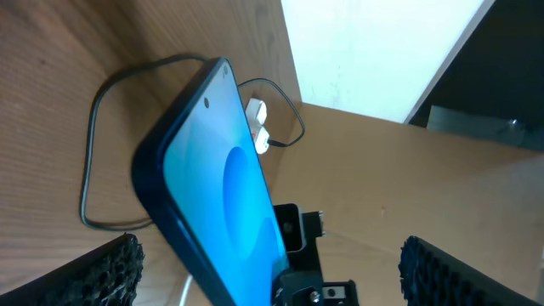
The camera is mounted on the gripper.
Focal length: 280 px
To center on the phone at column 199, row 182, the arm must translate left.
